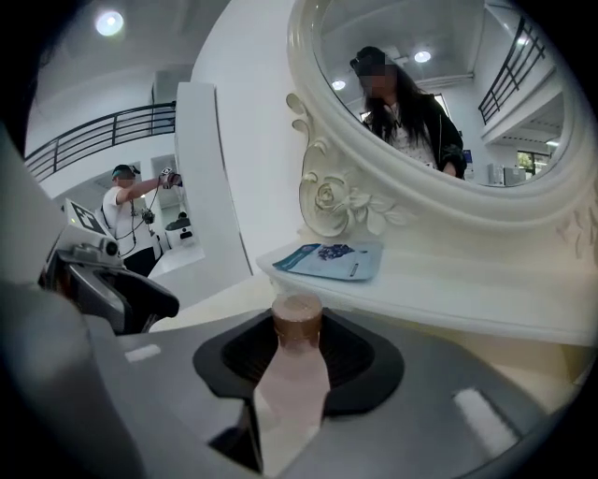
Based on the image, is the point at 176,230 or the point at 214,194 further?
the point at 176,230

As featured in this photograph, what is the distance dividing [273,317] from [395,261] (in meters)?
0.178

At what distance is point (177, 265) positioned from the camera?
2.170 ft

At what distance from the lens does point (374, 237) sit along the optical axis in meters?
0.214

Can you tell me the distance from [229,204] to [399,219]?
0.853 metres

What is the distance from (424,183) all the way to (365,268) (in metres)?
0.128

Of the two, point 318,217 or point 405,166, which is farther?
point 318,217

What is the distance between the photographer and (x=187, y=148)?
0.582 metres

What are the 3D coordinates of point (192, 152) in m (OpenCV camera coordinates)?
(-0.600, -0.466, 0.604)

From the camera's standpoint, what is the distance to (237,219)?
821 mm

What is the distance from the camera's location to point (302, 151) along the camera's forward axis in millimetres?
272

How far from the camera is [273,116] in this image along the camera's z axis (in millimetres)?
292

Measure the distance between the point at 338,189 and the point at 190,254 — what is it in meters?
1.062

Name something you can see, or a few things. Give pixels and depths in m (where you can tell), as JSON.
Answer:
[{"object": "brown cap", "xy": [297, 322], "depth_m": 0.076}, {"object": "small bottle", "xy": [293, 374]}]

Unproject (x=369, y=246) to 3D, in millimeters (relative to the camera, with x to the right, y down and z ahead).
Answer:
(114, 16, 217)

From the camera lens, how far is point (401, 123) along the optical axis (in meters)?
0.146

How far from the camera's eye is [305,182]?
0.275 m

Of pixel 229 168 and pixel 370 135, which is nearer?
pixel 370 135
